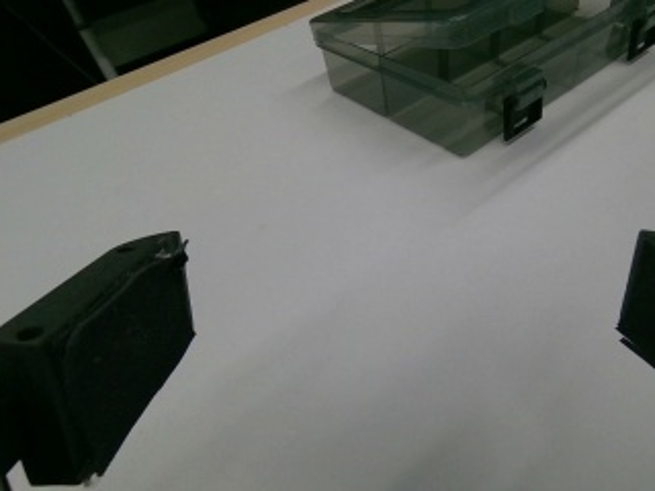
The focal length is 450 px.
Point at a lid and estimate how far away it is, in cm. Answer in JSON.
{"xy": [443, 25], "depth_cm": 25.9}
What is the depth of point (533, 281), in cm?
17.8
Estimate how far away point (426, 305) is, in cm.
17.6
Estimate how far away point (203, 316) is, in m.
0.187
